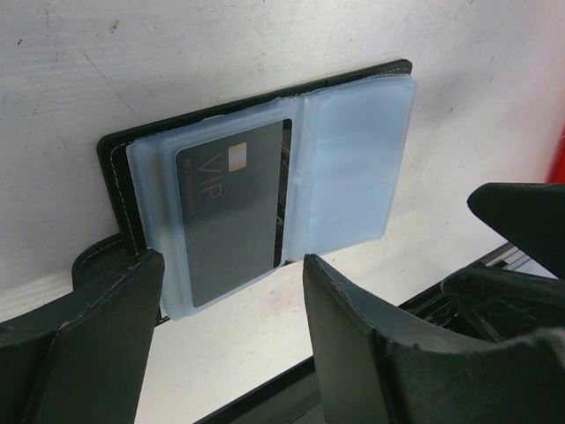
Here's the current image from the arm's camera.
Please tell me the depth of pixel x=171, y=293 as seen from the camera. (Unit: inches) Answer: Estimated at 6.5in.
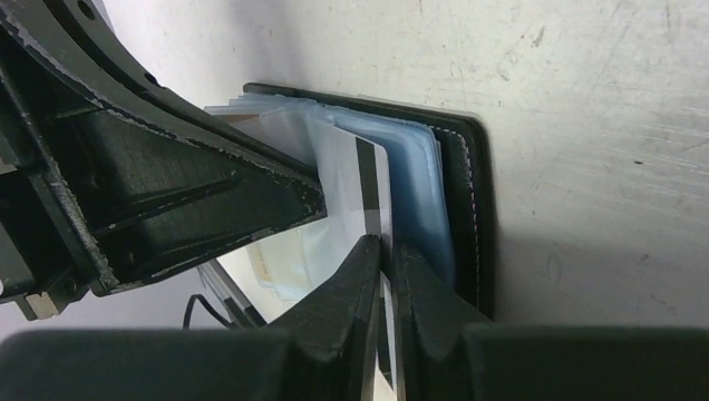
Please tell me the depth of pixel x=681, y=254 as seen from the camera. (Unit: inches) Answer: Estimated at 3.1in.
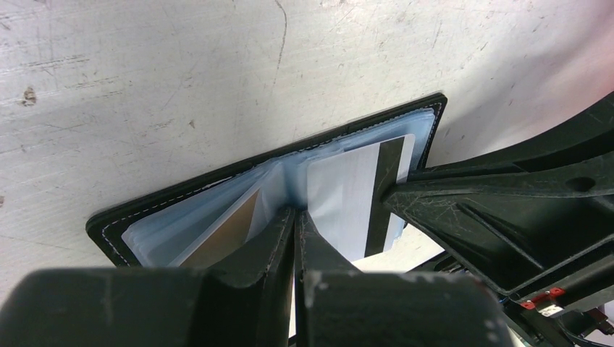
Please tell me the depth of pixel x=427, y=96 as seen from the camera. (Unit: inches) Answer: Estimated at 5.8in.
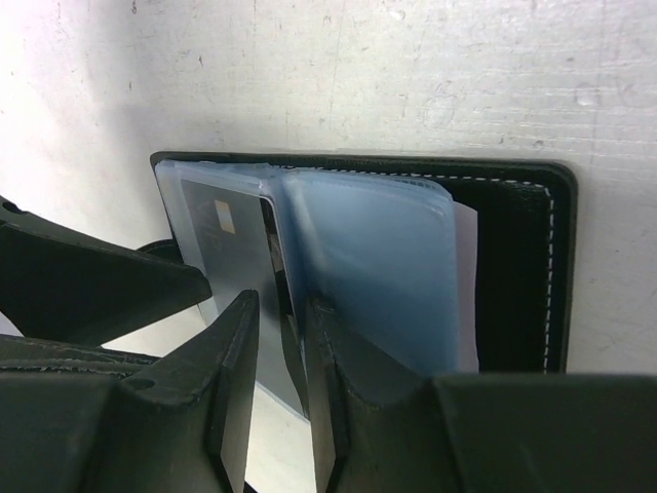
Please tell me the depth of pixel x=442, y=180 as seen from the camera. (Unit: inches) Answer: Estimated at 3.9in.
